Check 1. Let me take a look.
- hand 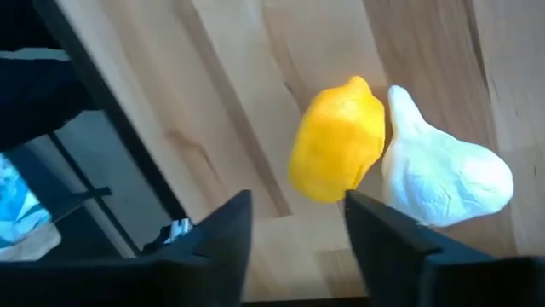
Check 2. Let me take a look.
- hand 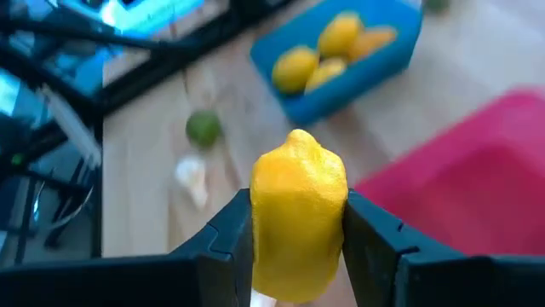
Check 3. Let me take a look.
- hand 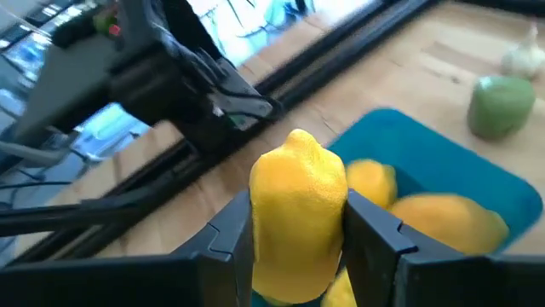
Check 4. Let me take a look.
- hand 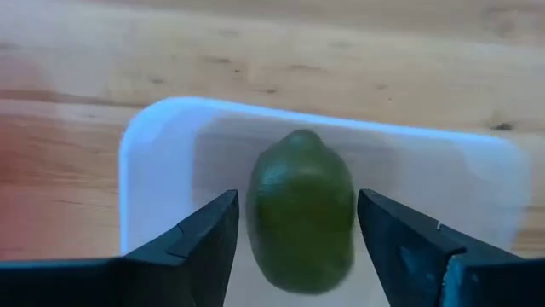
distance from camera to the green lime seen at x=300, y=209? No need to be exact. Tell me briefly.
Maybe 10cm.
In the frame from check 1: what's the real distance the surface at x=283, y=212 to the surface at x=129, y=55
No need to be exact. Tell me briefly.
Best guess: 15cm.
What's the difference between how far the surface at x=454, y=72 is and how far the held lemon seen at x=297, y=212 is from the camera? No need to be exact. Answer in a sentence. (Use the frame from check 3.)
It's 21cm deeper.
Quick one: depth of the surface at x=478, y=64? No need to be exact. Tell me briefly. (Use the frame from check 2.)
Somewhere near 32cm.
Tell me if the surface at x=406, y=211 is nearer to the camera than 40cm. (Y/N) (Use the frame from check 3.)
Y
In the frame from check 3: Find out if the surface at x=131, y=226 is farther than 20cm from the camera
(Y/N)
Y
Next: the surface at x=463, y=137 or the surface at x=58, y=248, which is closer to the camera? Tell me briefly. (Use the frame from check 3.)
Should be the surface at x=463, y=137.
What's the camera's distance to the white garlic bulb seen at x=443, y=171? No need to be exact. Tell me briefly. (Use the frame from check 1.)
About 11cm.
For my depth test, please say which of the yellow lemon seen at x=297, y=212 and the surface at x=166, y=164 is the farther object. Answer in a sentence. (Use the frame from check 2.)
My answer is the surface at x=166, y=164.
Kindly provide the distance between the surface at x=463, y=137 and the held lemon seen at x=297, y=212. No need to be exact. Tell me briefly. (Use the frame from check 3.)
Roughly 23cm.
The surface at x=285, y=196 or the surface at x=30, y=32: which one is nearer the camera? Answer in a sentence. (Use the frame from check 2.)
That would be the surface at x=285, y=196.
